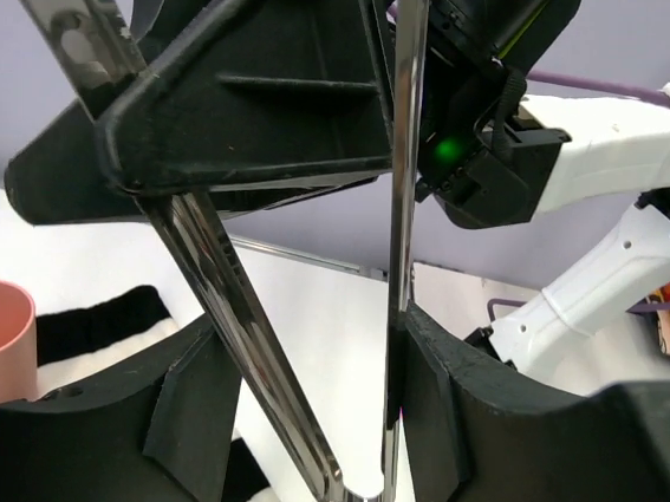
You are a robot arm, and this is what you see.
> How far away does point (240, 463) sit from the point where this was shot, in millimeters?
460 mm
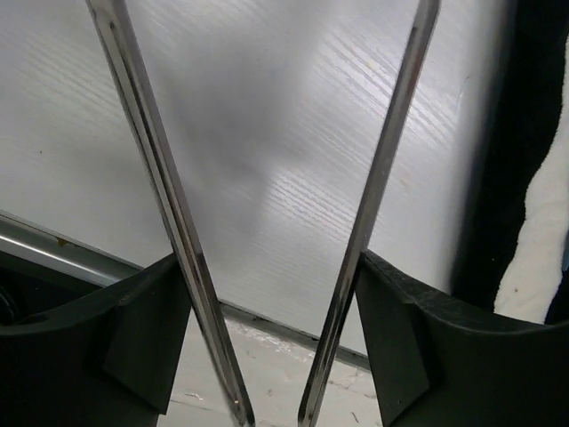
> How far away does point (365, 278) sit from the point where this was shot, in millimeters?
132 mm
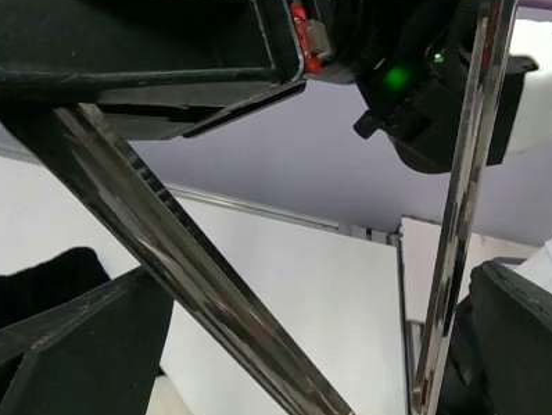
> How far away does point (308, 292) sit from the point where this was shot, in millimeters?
637 mm
